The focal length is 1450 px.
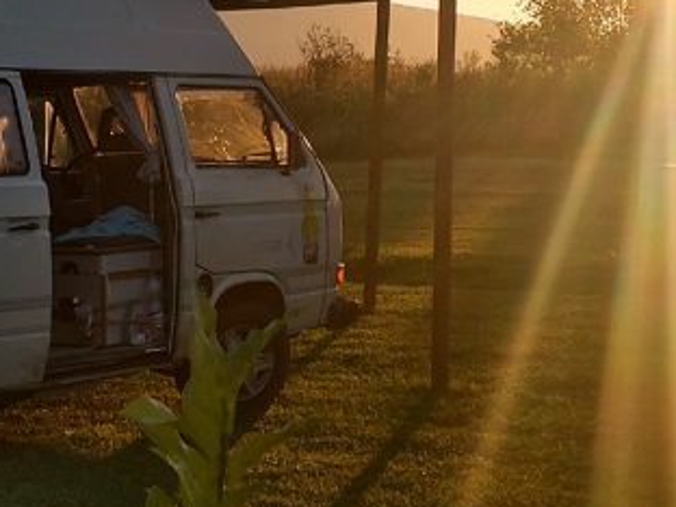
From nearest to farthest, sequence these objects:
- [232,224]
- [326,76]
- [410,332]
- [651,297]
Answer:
[232,224], [410,332], [651,297], [326,76]

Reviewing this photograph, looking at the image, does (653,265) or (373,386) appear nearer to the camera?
(373,386)

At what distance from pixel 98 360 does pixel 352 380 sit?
2705mm

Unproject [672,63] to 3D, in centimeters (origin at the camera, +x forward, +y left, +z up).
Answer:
(4608, -1052, 600)

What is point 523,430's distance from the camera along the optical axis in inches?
352

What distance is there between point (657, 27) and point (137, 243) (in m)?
43.1

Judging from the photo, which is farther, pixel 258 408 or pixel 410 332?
pixel 410 332

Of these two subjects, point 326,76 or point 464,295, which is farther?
point 326,76

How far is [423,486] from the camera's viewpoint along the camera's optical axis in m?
7.57

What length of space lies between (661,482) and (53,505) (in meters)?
3.15

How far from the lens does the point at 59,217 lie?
30.0 ft

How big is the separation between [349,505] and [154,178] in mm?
2399

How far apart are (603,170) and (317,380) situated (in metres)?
26.5

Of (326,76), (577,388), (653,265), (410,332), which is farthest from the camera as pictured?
(326,76)

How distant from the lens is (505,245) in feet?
66.7

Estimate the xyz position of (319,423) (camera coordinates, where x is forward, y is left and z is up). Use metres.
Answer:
(9.04, 0.12, -1.04)

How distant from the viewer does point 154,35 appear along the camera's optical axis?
8590 millimetres

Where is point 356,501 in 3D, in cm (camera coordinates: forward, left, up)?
(725, -8, -121)

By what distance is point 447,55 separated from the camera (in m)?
9.95

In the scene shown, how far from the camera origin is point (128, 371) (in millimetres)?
8225

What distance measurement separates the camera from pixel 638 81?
159 ft

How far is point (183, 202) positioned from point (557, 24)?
50.4 m

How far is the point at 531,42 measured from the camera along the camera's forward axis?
192 feet
